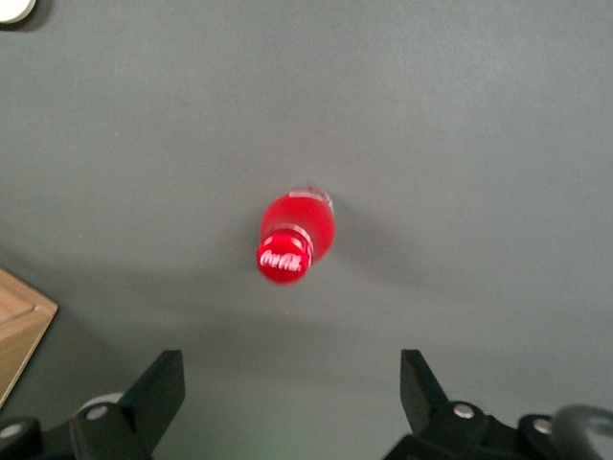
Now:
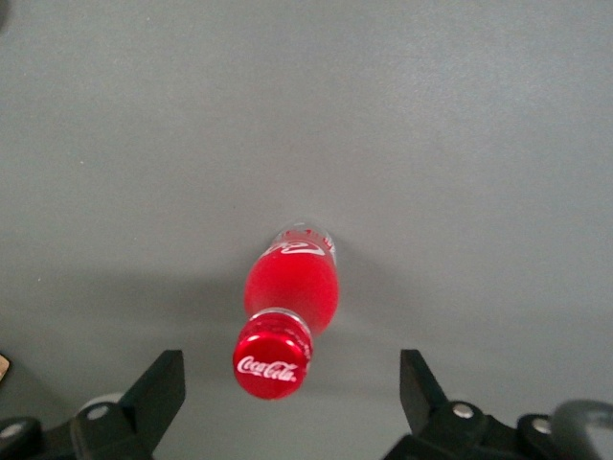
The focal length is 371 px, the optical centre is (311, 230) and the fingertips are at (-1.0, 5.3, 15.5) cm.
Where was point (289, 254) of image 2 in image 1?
[295, 197]
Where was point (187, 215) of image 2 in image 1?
[206, 178]
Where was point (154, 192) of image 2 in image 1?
[179, 158]
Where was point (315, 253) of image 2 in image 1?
[316, 198]
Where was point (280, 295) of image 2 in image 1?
[290, 217]
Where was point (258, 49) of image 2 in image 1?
[266, 34]
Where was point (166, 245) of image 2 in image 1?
[188, 205]
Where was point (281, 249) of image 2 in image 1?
[288, 195]
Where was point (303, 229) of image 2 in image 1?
[305, 186]
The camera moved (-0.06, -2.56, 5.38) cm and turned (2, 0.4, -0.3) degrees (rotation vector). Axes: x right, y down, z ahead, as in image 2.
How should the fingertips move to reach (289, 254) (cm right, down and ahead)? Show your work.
In image 1: (295, 197)
Lens distortion: small
Corrected for the turn = (295, 197) rotated by (-2, -0.4, 0.3) degrees = (293, 210)
Parallax in y = 210 - 254 = -44 px
Pixels from centre = 210 - 230 = -20 px
Depth = (focal length * move down - pixels from centre * move ahead) / parallax = (371 * (-2.56) - (-20) * 5.38) / (-44) = (-949.76 - (-107.6)) / (-44) = -842.16 / (-44) = 19.1 cm
Right of the camera = (x - centre x) * depth / focal length = (289 - 311) * 19.1 / 371 = -1.1 cm
Down from the camera = (y - centre y) * depth / focal length = (254 - 230) * 19.1 / 371 = 1.2 cm
From the fingertips = (right, down, depth) - fingertips = (-1.1, 1.2, 19.1) - (-1.0, 5.3, 15.5) = (-0.1, -4.1, 3.6) cm
Between the fingers? no
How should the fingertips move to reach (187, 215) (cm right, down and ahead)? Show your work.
In image 1: (206, 178)
Lens distortion: small
Corrected for the turn = (206, 178) rotated by (-2, -0.4, 0.3) degrees = (204, 191)
Parallax in y = 191 - 215 = -24 px
Pixels from centre = 191 - 230 = -39 px
Depth = (focal length * move down - pixels from centre * move ahead) / parallax = (371 * (-2.56) - (-39) * 5.38) / (-24) = (-949.76 - (-209.82)) / (-24) = -739.94 / (-24) = 30.8 cm
Right of the camera = (x - centre x) * depth / focal length = (187 - 311) * 30.8 / 371 = -10.3 cm
Down from the camera = (y - centre y) * depth / focal length = (215 - 230) * 30.8 / 371 = -1.2 cm
From the fingertips = (right, down, depth) - fingertips = (-10.3, -1.2, 30.8) - (-1.0, 5.3, 15.5) = (-9.3, -6.5, 15.3) cm
Between the fingers? no
